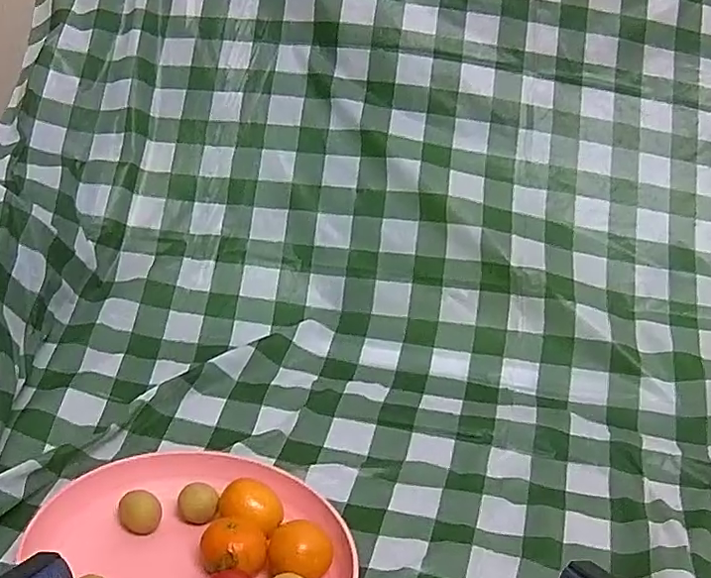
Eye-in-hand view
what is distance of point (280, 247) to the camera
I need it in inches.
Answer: about 27.4 inches
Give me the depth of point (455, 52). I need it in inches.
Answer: about 27.8 inches
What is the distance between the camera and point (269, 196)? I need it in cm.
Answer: about 70.5 centimetres
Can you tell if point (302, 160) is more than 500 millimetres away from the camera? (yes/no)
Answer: yes
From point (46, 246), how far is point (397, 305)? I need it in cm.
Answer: about 31.4 centimetres
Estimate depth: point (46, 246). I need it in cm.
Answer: about 59.2 centimetres
